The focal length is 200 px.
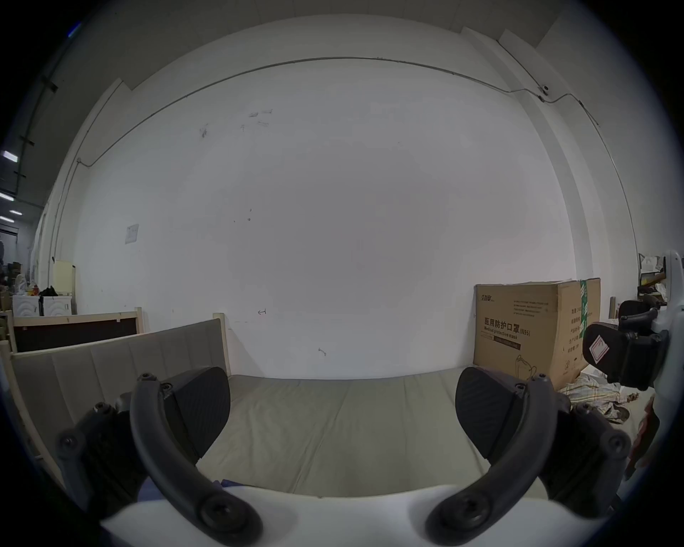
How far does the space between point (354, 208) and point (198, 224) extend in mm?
1037

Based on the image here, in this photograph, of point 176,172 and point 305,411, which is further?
point 176,172

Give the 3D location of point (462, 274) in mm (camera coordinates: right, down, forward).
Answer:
(712, 0, 1063)

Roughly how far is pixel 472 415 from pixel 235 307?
1226 mm

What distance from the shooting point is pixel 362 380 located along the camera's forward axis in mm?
1002

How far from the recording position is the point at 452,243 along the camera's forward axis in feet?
3.527

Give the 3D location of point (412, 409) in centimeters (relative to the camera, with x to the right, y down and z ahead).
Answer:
(28.4, 54.4, 66.9)

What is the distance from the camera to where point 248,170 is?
113.1cm

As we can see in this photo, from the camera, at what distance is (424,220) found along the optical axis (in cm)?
108.8

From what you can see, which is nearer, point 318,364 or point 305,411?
point 305,411

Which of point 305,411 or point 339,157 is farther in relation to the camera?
point 339,157

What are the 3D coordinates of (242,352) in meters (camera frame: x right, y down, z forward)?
(-0.589, 0.464, 1.051)

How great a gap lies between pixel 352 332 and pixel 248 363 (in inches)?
25.73

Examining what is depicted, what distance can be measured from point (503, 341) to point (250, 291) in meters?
1.382

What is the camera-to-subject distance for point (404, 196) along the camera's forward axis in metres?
1.099

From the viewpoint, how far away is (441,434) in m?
0.480

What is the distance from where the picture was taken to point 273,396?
0.813 meters

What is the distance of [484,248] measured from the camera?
1062 mm

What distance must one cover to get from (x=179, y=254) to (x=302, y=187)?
96.5cm

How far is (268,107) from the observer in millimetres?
1173

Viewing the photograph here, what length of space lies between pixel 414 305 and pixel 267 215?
980 millimetres
